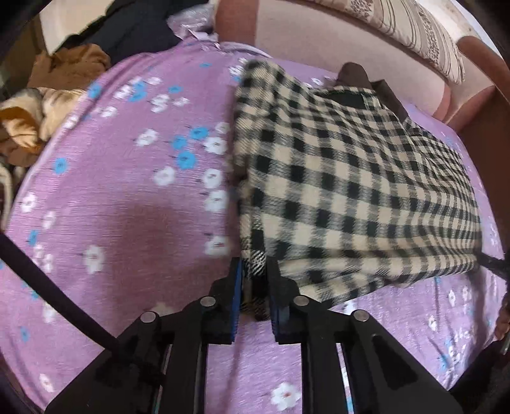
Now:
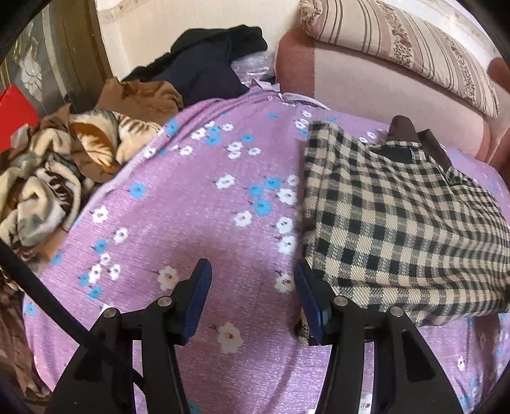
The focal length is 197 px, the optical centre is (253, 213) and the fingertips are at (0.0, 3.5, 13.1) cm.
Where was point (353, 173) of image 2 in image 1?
[294, 116]
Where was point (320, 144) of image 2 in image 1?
[256, 83]
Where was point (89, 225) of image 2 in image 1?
[20, 218]
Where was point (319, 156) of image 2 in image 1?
[253, 96]
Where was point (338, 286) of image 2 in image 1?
[278, 251]
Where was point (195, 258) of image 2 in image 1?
[118, 231]
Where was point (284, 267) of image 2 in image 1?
[214, 228]
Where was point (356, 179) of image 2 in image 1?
[297, 122]
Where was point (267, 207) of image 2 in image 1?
[192, 159]
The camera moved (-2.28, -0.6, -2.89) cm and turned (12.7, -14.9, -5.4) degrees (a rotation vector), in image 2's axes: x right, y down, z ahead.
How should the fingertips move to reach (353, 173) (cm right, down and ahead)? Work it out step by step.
Match in image 1: (294, 116)
Lens distortion: too large to triangulate
Estimated depth ≈ 21.3 cm
Right of the camera ≈ 12.1 cm
Down from the camera ≈ -4.8 cm
Offset = (right, down, depth) - fingertips = (12.1, -4.8, 21.3) - (0.0, 3.5, 13.1) = (12.1, -8.3, 8.2) cm
Would the fingertips close on that exact spot? no
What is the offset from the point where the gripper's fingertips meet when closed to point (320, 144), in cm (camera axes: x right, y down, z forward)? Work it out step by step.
Match in image 1: (256, 83)
Lens distortion: too large to triangulate
Estimated depth ≈ 23.6 cm
Right of the camera ≈ 8.8 cm
Down from the camera ≈ -9.0 cm
Offset = (right, down, depth) - fingertips = (8.8, -9.0, 23.6) - (0.0, 3.5, 13.1) = (8.8, -12.5, 10.5) cm
Would the fingertips close on that exact spot? no
